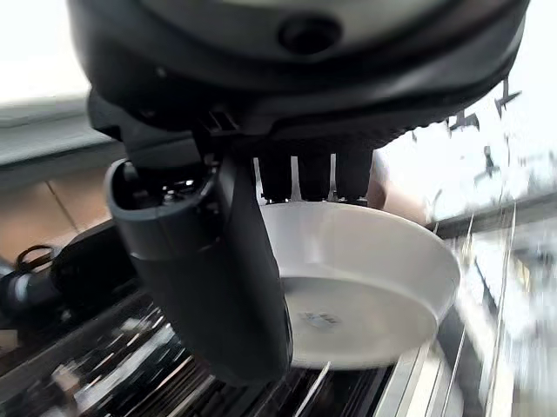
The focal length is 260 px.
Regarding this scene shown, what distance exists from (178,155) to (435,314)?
0.141 meters

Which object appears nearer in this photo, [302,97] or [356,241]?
[302,97]

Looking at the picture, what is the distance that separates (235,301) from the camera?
6.5cm

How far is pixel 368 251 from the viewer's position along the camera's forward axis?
4.71 inches

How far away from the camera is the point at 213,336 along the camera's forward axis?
0.071 metres

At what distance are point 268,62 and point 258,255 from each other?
0.141 ft

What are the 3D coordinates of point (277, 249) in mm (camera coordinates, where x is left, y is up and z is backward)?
(0, -15, -119)

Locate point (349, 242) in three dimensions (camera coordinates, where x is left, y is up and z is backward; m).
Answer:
(-0.033, -0.012, -0.119)

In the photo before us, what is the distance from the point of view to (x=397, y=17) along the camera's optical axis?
3.9 cm

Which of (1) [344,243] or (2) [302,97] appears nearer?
(2) [302,97]

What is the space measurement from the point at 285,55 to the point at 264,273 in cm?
4.9

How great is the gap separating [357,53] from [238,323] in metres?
0.065

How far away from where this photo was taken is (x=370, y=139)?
0.238ft

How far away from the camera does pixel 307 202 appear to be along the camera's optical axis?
12.5cm

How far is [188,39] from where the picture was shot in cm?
4.3

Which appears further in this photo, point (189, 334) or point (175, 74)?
point (189, 334)

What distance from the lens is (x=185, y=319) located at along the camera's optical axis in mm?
67

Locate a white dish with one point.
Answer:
(365,287)
